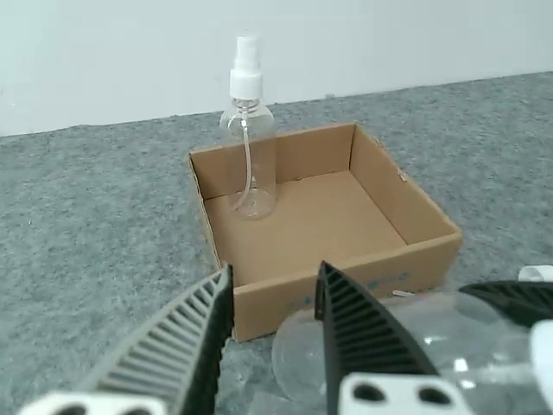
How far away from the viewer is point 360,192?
1.386ft

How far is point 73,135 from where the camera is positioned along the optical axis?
49.2 centimetres

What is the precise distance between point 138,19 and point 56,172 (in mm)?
200

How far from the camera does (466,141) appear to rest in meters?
0.48

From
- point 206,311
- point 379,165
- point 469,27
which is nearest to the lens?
point 206,311

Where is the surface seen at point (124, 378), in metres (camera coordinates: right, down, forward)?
(-0.032, 0.035, 0.082)

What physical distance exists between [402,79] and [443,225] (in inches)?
13.95

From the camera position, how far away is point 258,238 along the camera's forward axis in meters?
0.38

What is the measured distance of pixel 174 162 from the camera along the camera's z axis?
45.1 centimetres

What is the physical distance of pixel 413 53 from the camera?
564mm

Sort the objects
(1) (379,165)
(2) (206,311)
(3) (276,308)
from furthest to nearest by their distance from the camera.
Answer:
1. (1) (379,165)
2. (3) (276,308)
3. (2) (206,311)

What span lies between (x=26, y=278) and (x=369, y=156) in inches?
13.38

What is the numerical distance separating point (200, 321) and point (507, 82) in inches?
25.31

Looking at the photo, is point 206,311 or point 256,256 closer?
point 206,311

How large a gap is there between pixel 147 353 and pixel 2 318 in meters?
0.29

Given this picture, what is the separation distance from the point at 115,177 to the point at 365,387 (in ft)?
1.37

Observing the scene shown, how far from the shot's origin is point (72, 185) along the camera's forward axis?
0.43 m

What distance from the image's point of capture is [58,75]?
480 millimetres

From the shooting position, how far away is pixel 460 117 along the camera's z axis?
522mm

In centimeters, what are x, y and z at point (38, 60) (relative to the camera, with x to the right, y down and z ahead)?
(-28.4, -17.9, 46.5)

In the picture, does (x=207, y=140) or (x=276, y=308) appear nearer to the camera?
(x=276, y=308)

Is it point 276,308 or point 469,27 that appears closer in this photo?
point 276,308

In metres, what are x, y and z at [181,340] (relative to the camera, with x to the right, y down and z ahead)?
(-0.022, 0.031, 0.093)
